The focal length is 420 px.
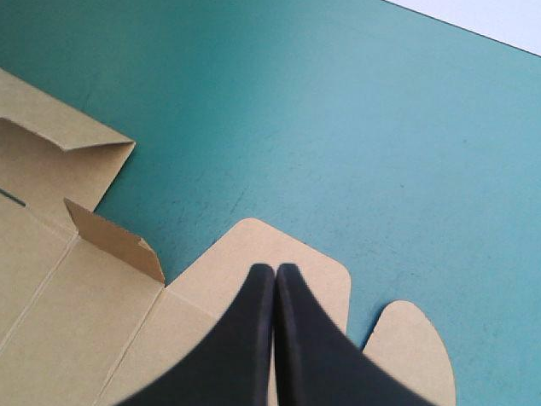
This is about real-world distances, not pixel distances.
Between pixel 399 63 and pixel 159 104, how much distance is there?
0.273m

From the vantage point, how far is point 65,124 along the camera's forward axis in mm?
401

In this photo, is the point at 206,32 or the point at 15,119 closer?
the point at 15,119

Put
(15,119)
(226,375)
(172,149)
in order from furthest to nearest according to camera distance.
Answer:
(172,149), (15,119), (226,375)

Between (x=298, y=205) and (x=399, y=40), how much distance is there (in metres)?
0.234

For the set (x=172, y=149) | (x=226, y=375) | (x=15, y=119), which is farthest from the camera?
(x=172, y=149)

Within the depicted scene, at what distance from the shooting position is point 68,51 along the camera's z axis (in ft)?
1.520

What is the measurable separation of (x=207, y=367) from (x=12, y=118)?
15.04 inches

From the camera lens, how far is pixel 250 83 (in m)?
0.462

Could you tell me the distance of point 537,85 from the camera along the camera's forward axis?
0.476 meters

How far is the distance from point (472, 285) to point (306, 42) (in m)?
0.312

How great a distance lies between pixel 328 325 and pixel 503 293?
39.1 centimetres

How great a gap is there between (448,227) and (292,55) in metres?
0.250

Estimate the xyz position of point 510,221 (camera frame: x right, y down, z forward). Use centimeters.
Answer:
(24.3, 1.8, 43.1)

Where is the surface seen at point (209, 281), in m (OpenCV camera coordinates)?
(-0.058, 0.074, 0.405)

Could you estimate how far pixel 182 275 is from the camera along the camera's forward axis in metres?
0.405

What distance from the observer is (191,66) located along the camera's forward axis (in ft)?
1.525

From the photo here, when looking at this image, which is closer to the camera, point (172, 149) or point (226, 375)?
point (226, 375)

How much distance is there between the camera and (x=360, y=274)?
16.20 inches

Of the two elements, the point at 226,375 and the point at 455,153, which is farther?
the point at 455,153

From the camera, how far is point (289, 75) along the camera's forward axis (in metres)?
0.466

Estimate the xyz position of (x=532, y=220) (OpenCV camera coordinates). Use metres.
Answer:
(0.264, 0.017, 0.432)

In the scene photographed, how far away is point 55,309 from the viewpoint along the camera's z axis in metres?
0.393
